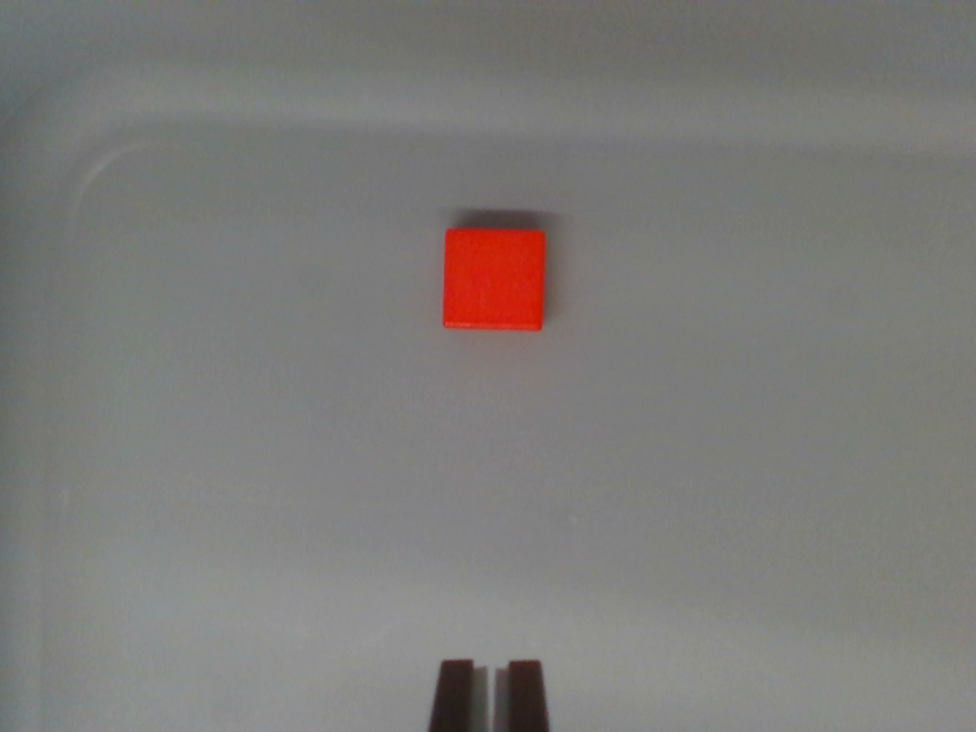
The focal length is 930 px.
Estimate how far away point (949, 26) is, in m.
0.394
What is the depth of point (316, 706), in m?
0.435
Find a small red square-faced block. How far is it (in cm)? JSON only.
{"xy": [494, 278], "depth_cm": 41.3}
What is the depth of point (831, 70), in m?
0.423
